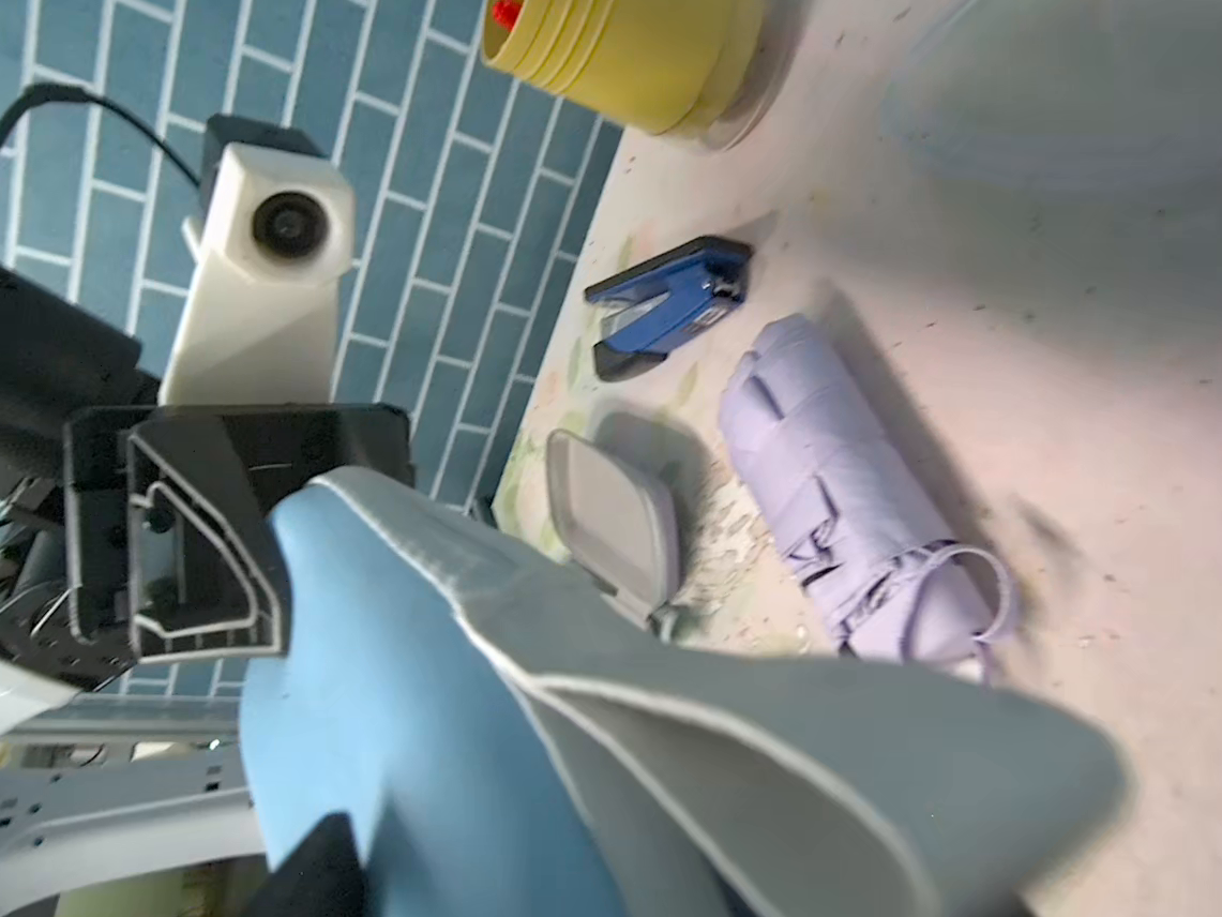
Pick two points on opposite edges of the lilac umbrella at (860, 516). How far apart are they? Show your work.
Real span ≈ 6.2 cm
Edges: (790, 571), (914, 476)
Apparent span = √((914 - 790)² + (571 - 476)²) = 156 px
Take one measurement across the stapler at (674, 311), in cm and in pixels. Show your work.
Real span ≈ 5.3 cm
Edges: (651, 259), (688, 342)
Apparent span = √((688 - 651)² + (342 - 259)²) = 91 px
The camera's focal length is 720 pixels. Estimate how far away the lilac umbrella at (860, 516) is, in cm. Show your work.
Depth = focal length · real span / apparent span = 720 · 6.2 / 156 = 28.6 cm
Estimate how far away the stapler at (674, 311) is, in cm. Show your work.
Depth = focal length · real span / apparent span = 720 · 5.3 / 91 = 41.9 cm
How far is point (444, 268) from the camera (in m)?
0.683
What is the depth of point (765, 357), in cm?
34.2
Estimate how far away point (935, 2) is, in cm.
34.0
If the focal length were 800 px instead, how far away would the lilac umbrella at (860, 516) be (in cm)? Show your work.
Depth = focal length · real span / apparent span = 800 · 6.2 / 156 = 31.8 cm
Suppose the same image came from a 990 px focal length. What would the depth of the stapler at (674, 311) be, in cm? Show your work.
Depth = focal length · real span / apparent span = 990 · 5.3 / 91 = 57.7 cm
